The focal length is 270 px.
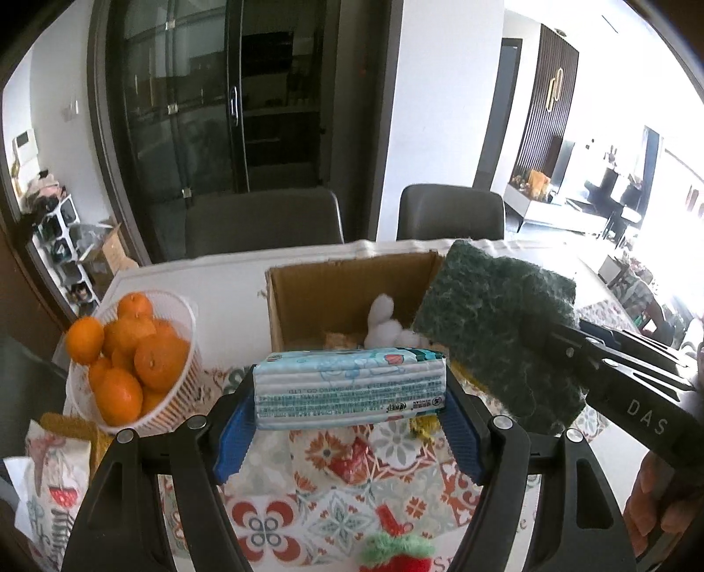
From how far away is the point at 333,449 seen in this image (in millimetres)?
311

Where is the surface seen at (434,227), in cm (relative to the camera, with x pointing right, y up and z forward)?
(23.1, 19.5, 69.1)

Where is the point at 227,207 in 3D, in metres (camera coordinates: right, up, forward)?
(-0.271, 0.205, 0.538)

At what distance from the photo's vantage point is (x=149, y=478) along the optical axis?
0.05 meters

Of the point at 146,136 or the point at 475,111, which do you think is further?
the point at 475,111

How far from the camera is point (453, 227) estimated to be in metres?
0.70

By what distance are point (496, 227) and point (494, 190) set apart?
2.44 metres

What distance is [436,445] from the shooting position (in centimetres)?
31.6

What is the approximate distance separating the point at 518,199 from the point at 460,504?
9.160 feet

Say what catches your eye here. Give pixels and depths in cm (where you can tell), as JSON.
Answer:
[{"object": "printed bag", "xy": [49, 489]}, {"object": "white plush toy", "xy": [387, 321], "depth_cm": 37.8}, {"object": "open cardboard box", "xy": [348, 282], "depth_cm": 35.3}, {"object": "red wrapper", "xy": [352, 458], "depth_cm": 28.4}, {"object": "woven mat", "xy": [75, 431]}, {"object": "pale blue tissue pack", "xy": [350, 387], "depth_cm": 8.9}]

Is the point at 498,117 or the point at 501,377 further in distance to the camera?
the point at 498,117

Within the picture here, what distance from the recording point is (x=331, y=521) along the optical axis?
0.792ft

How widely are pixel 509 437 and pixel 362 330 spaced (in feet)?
1.21

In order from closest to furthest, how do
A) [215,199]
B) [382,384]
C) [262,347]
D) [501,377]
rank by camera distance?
[382,384], [501,377], [262,347], [215,199]

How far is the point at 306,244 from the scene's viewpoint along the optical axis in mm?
611

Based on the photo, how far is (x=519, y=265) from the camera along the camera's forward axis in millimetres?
144

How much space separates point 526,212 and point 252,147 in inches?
119.46

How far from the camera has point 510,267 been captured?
0.480 ft
